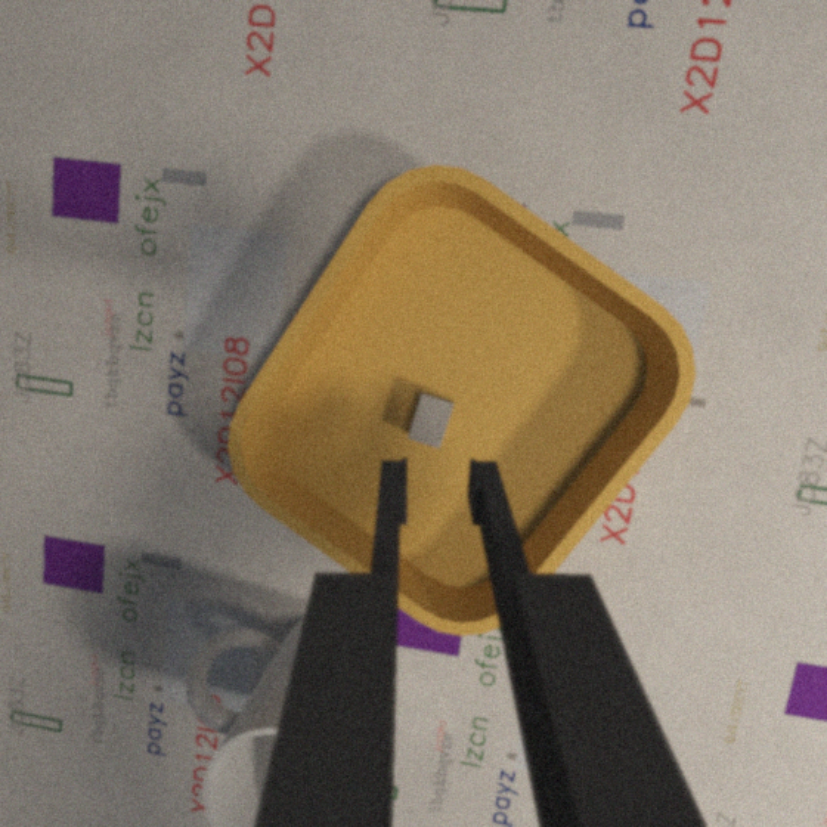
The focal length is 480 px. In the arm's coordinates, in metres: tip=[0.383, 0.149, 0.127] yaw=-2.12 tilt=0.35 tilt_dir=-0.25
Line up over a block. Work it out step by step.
Block: at (430, 420)
Going straight down, the gripper lands at: (446, 424)
Error right in the picture ≈ -0.009 m
Error up in the picture ≈ 0.003 m
Picture right, in the arm's axes = (cos(yaw), sin(yaw)) = (cos(-2.12), sin(-2.12)) = (-0.522, -0.853)
Picture up, in the arm's axes = (-sin(yaw), cos(yaw)) = (0.853, -0.522)
Move = error right × picture right + error up × picture up = -0.009 × (-0.522, -0.853) + 0.003 × (0.853, -0.522) = (0.007, 0.006) m
Goal = tip + move = (0.383, 0.149) + (0.007, 0.006) = (0.390, 0.155) m
Distance to move = √(0.007² + 0.006²) = 0.009 m
Lined up before moving (within 0.02 m)? 0.009 < 0.02, so yes
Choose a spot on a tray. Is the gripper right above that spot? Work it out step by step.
Tray: at (476, 341)
Going straight down, the gripper lands at: (446, 424)
Error right in the picture ≈ 0.016 m
Error up in the picture ≈ 0.047 m
Picture right, in the arm's axes = (cos(yaw), sin(yaw)) = (cos(-2.12), sin(-2.12)) = (-0.522, -0.853)
Picture up, in the arm's axes = (-sin(yaw), cos(yaw)) = (0.853, -0.522)
Move = error right × picture right + error up × picture up = 0.016 × (-0.522, -0.853) + 0.047 × (0.853, -0.522) = (0.032, -0.038) m
Goal = tip + move = (0.383, 0.149) + (0.032, -0.038) = (0.415, 0.111) m
Distance to move = √(0.032² + (-0.038)²) = 0.050 m
Lined up (within 0.02 m)? 0.050 ≥ 0.02, so no
